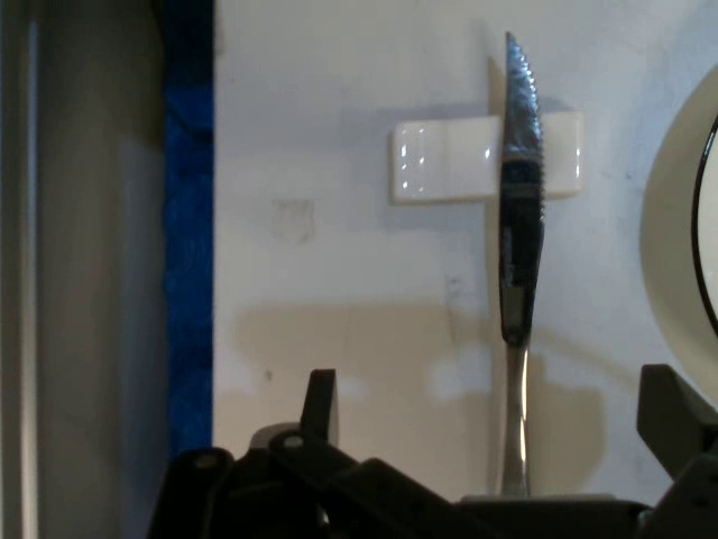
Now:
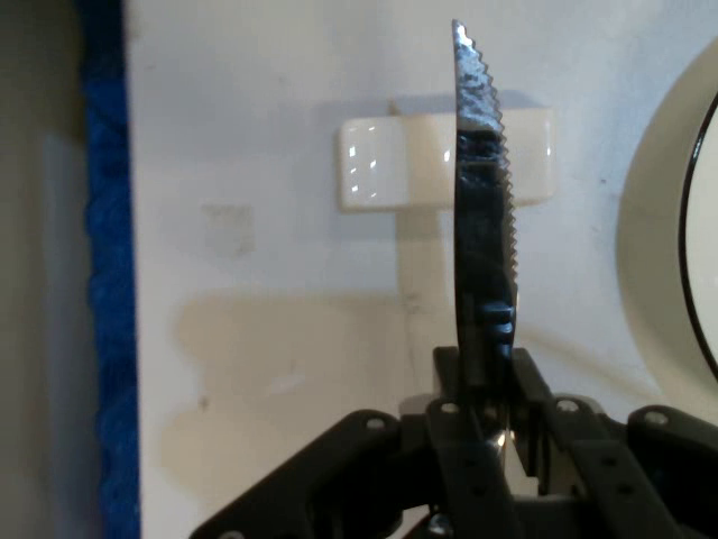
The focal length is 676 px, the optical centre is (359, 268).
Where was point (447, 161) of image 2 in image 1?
[487, 158]
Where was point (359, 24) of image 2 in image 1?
[411, 40]
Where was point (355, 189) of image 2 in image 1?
[405, 184]
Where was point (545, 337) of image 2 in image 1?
[575, 317]
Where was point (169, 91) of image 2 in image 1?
[247, 100]
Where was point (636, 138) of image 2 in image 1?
[659, 139]
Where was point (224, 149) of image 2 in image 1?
[292, 150]
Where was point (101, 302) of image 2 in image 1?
[174, 292]
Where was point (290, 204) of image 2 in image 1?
[348, 198]
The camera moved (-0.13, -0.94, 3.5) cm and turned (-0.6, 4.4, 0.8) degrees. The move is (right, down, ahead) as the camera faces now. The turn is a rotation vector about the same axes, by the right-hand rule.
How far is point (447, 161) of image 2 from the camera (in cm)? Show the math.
In image 1: (487, 158)
Lens distortion: small
Without the rotation = (487, 158) rotated by (0.6, -4.4, -0.8) degrees = (432, 151)
Shift in x = 432 - 447 = -15 px
Pixels from centre = 432 - 359 = 73 px
Depth = (focal length · move right - pixels from centre · move ahead) / shift = (676 · (-0.13) - 73 · 3.5) / (-15) = (-87.88 - 255.5) / (-15) = -343.38 / (-15) = 22.9 cm
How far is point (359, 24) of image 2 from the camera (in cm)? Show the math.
In image 1: (411, 40)
Lens distortion: small
Without the rotation = (411, 40) rotated by (0.6, -4.4, -0.8) degrees = (356, 32)
Shift in y = 32 - 24 = 8 px, too small to triangulate
Estimated depth ≈ 24.7 cm
